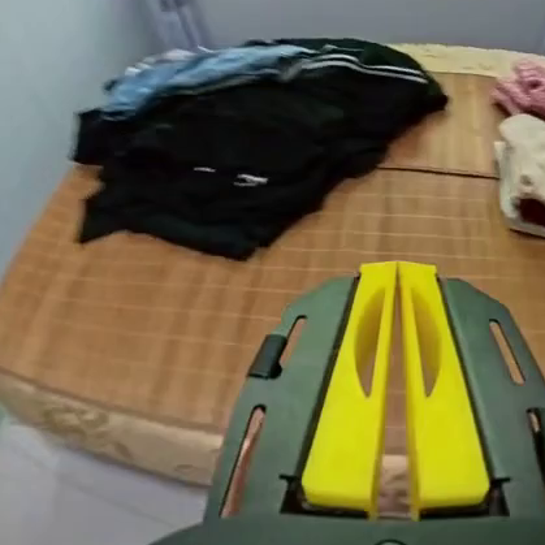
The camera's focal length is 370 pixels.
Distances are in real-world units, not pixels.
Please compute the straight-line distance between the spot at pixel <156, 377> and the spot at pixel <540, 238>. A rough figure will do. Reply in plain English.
The direct distance between the spot at pixel <156, 377> and the spot at pixel <540, 238> works out to 1023 mm.
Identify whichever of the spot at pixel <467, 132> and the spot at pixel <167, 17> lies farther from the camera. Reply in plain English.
Given the spot at pixel <467, 132> and the spot at pixel <167, 17>, the farther one from the lens is the spot at pixel <167, 17>.
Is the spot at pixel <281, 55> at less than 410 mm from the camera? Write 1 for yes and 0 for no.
0
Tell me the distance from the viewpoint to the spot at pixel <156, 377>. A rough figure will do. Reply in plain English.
In this image, the depth of the spot at pixel <156, 377> is roughly 827 mm.
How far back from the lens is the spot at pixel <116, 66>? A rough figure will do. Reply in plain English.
From the lens, the spot at pixel <116, 66> is about 2618 mm away.
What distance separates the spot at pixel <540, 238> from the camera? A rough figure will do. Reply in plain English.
The distance between the lens and the spot at pixel <540, 238> is 786 mm.
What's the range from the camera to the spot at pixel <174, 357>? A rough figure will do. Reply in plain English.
The spot at pixel <174, 357> lies at roughly 847 mm from the camera.
